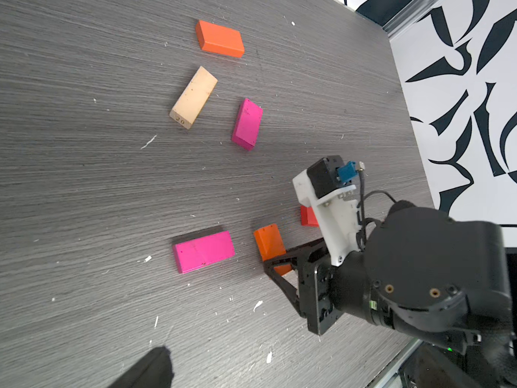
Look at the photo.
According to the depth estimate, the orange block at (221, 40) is 13 inches from the camera.
